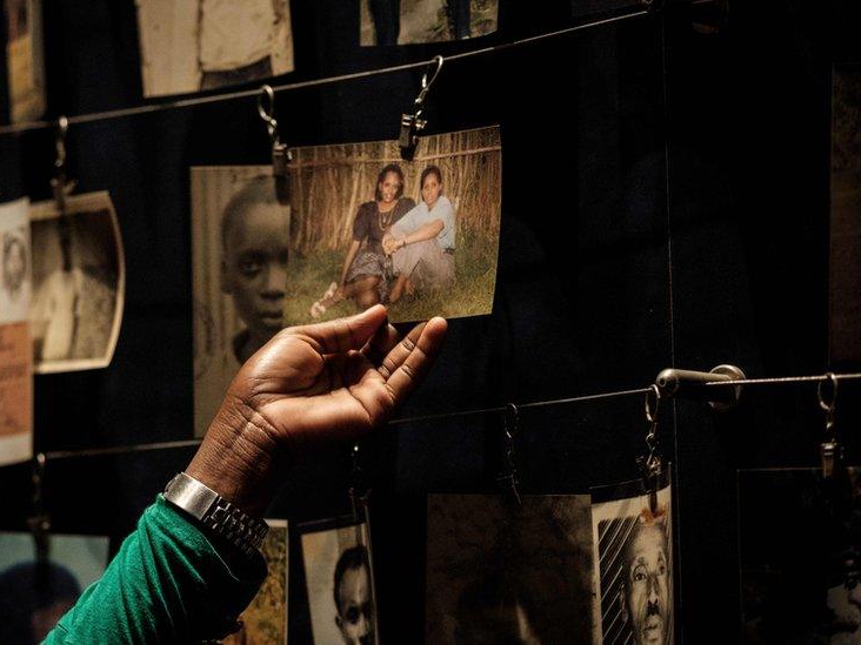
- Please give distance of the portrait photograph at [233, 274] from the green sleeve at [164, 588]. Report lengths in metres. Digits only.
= 0.229
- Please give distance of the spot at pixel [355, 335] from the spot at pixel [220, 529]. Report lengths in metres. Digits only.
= 0.141
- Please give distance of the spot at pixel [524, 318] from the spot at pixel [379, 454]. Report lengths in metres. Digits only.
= 0.132
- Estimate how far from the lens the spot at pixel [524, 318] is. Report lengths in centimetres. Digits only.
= 103.5
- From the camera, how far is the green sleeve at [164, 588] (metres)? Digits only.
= 1.013
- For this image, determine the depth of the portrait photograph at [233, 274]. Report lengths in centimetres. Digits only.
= 114.0
